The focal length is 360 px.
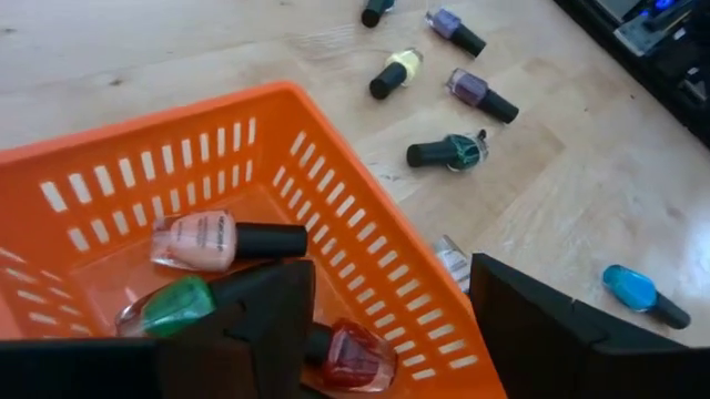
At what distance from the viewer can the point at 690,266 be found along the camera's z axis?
0.315 m

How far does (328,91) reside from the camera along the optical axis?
0.241 meters

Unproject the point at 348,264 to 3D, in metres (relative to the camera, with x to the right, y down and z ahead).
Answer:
(-0.004, 0.028, 0.165)

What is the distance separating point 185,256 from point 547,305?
0.417 ft

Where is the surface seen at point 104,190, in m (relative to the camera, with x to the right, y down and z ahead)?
(-0.092, -0.005, 0.130)

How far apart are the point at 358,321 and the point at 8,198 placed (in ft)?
0.440

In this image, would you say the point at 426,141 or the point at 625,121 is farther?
the point at 625,121

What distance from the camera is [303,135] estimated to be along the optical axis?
155 millimetres

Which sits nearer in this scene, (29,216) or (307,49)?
(29,216)

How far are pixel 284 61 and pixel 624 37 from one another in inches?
19.84

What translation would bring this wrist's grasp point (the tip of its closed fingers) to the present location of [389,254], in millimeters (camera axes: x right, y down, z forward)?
(4, 4, 51)

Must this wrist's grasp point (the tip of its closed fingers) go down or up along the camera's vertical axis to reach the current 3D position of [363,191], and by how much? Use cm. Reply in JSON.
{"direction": "up", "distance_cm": 2.4}

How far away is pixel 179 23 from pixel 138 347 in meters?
0.238

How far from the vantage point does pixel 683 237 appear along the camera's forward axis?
0.335 meters

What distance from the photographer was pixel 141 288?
5.59 inches

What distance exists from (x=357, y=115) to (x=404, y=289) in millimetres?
125

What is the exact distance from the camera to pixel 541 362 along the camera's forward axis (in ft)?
0.232

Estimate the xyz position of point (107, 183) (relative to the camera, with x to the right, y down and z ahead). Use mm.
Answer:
(-91, -7, 129)

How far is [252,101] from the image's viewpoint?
0.460ft

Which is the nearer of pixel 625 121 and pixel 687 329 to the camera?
pixel 687 329

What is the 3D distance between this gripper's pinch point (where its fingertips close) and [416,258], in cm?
3.0

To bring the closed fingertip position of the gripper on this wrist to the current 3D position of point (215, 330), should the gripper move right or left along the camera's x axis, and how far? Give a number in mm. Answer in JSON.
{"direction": "left", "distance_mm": 34}

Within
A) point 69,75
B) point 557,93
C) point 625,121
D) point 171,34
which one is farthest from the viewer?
point 625,121

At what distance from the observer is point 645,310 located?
0.827 feet

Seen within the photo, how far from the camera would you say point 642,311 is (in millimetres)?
256

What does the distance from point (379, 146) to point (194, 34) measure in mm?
133

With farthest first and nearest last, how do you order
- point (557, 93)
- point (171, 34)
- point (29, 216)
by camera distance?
point (557, 93) → point (171, 34) → point (29, 216)
